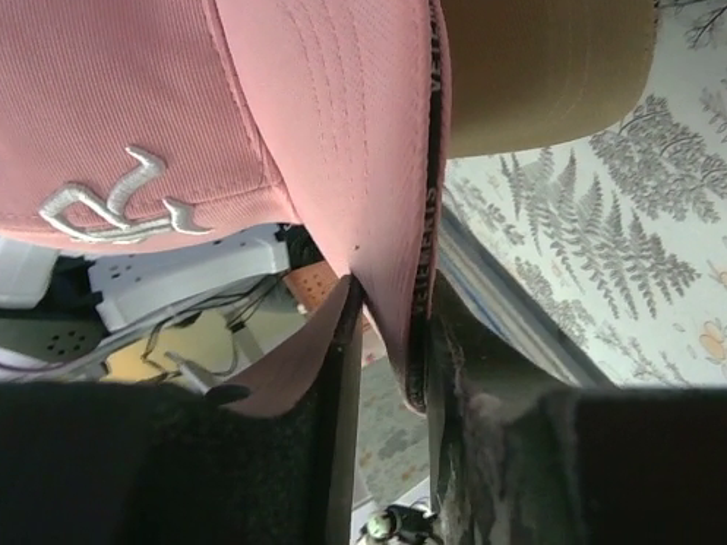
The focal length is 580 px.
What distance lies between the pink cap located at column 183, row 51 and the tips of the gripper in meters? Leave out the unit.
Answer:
0.077
